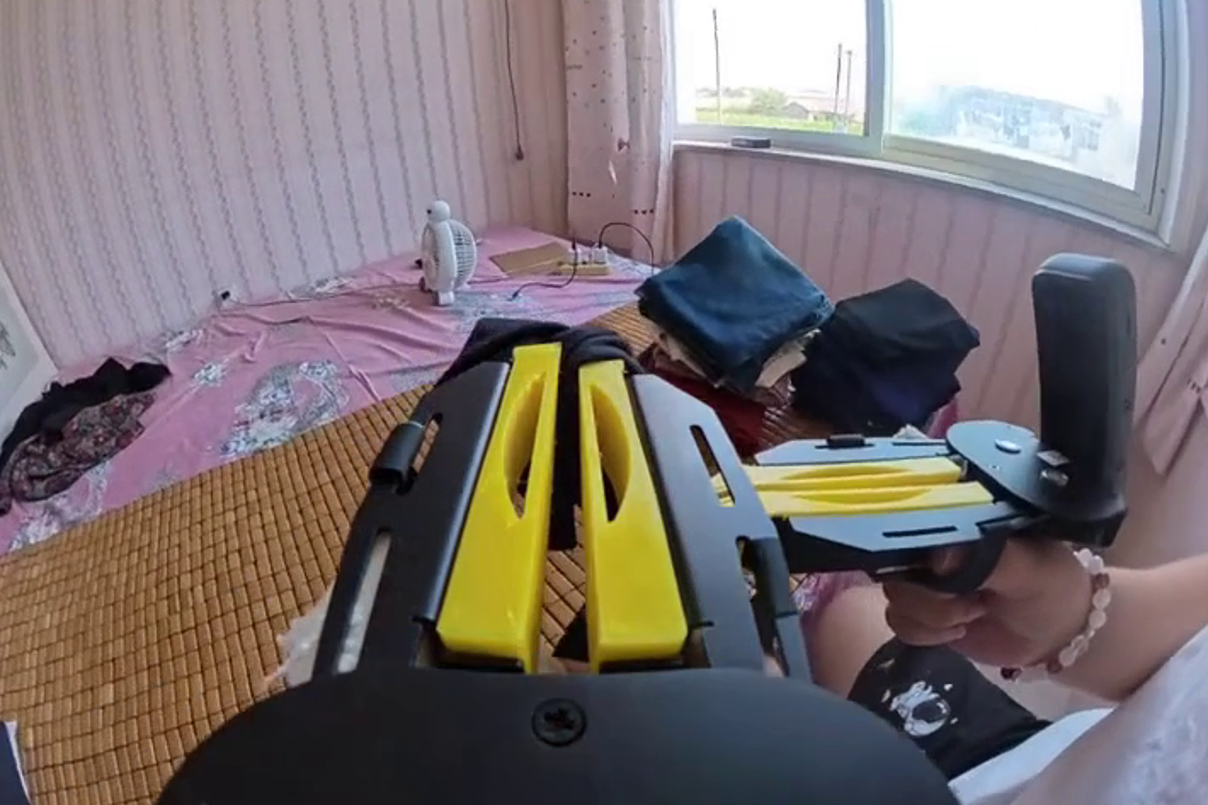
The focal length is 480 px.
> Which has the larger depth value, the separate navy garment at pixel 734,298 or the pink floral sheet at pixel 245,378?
pink floral sheet
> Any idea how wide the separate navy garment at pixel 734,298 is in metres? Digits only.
0.31
